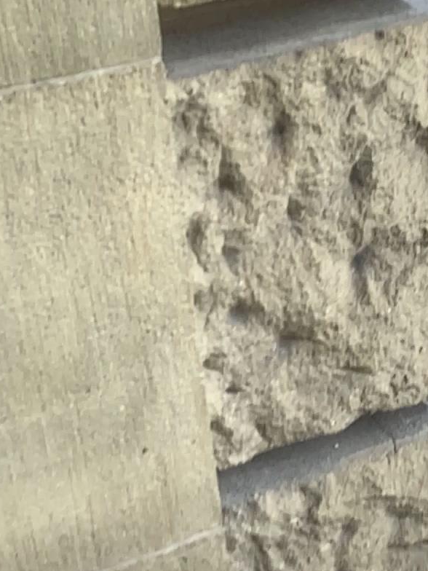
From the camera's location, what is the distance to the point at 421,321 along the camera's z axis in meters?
1.33

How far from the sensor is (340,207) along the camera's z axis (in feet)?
4.03

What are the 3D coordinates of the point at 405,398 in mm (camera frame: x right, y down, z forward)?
(225, 132, 1356)

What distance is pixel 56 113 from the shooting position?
989 millimetres

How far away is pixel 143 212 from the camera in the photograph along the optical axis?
3.47 feet

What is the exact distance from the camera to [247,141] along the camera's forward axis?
1.15 m

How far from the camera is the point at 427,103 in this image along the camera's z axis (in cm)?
122

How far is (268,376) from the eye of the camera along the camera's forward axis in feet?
4.14

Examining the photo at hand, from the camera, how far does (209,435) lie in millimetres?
1189

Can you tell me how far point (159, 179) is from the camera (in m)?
1.06

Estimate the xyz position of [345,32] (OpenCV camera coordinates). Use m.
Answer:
(0.13, -0.26, 1.17)
